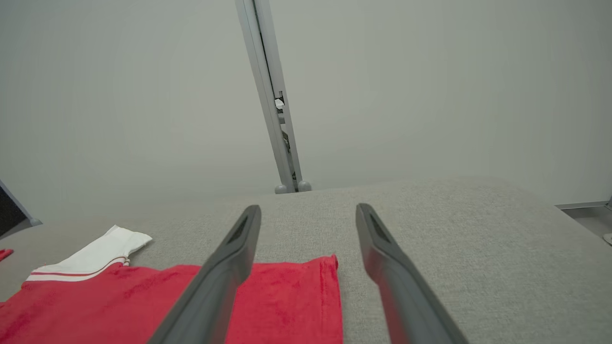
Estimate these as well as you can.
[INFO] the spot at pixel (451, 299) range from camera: 0.204 meters
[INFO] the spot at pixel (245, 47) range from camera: 0.542 meters
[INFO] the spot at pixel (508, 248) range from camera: 0.245 meters
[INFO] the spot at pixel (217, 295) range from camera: 0.066 meters
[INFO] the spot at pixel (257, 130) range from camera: 0.637 meters
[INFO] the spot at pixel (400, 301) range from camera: 0.065 meters
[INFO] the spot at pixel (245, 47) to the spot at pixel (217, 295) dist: 0.609 meters
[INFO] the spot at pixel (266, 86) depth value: 0.587 meters
